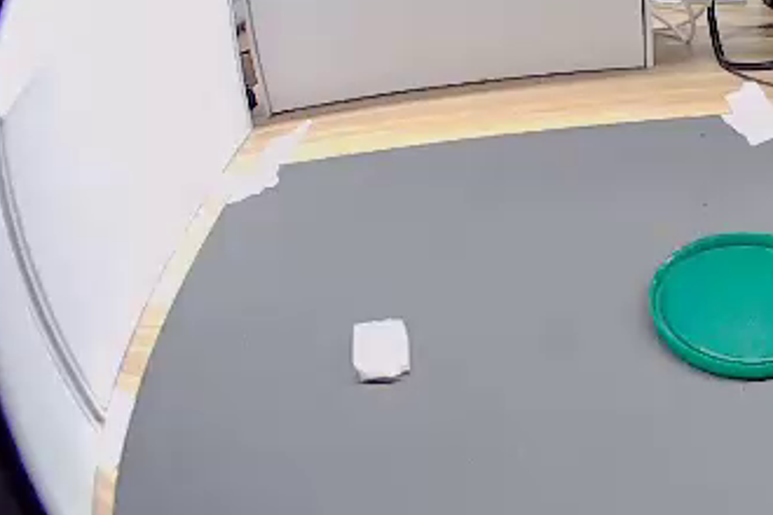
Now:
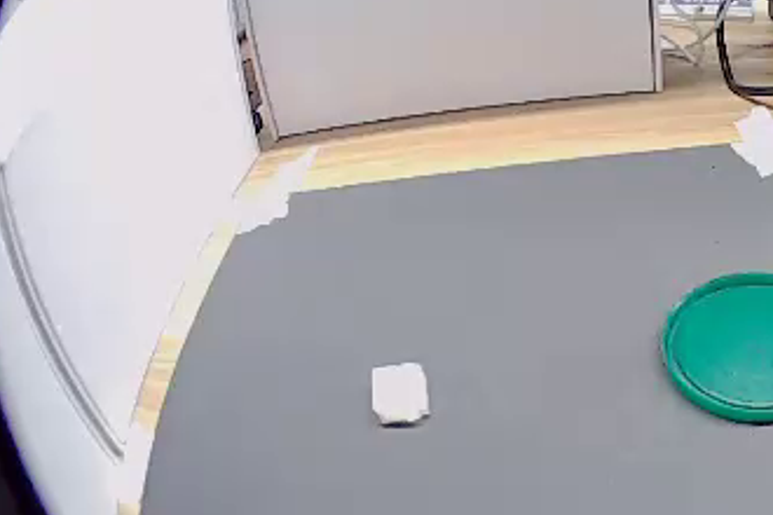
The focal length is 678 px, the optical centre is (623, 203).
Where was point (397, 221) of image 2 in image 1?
[386, 187]
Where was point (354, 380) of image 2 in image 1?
[335, 336]
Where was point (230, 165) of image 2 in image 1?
[222, 141]
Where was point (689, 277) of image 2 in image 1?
[676, 237]
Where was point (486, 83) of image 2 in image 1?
[478, 58]
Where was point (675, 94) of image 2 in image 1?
[666, 70]
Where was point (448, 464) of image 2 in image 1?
[429, 421]
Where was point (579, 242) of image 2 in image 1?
[568, 205]
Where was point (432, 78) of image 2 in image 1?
[424, 53]
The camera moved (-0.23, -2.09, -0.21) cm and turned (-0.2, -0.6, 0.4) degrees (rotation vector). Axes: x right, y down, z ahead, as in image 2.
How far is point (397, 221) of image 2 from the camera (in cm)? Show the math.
In image 1: (386, 187)
Lens distortion: too large to triangulate
Depth ≈ 38.9 cm
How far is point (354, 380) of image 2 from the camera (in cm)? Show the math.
In image 1: (335, 336)
Lens distortion: too large to triangulate
Depth ≈ 28.1 cm
